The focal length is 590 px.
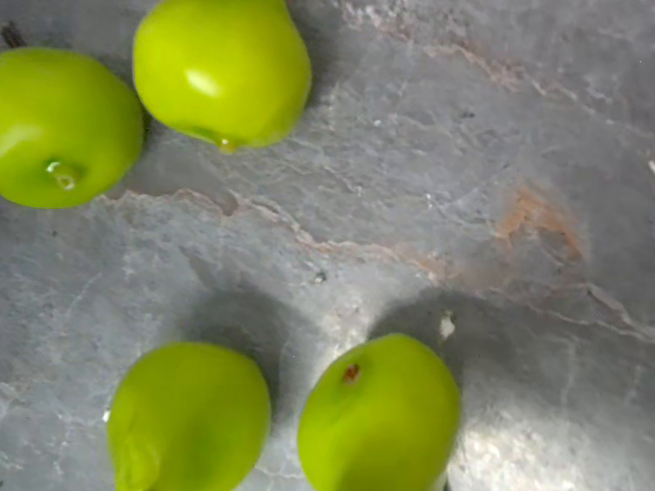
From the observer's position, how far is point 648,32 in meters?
0.097

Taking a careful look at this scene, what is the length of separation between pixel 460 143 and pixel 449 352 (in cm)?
4.2

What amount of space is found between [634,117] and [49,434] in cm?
16.4

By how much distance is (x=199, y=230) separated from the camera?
0.147 meters

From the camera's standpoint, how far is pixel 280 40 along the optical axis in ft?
0.361

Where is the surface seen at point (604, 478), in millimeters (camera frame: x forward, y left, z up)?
(116, -58, -46)

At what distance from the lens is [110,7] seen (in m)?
0.146

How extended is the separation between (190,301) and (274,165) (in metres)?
0.039

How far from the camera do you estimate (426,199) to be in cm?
12.2

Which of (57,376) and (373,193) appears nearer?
(373,193)

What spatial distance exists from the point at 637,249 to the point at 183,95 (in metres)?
0.089

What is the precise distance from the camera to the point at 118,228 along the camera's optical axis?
156mm

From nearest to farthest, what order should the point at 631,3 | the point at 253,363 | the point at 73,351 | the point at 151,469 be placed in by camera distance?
the point at 631,3, the point at 151,469, the point at 253,363, the point at 73,351

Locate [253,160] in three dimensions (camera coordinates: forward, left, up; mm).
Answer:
(137, 15, 18)

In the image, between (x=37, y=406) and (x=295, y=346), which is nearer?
(x=295, y=346)

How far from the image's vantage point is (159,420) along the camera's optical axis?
123 mm

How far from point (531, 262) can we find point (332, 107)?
52 millimetres

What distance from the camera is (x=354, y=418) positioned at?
109 mm

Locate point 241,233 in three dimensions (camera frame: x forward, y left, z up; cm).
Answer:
(14.2, 1.8, 0.3)

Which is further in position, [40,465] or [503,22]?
[40,465]

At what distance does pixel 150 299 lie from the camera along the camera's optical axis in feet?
0.514

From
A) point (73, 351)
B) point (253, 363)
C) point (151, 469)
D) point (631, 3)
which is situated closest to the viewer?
point (631, 3)

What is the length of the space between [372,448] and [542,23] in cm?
8.0
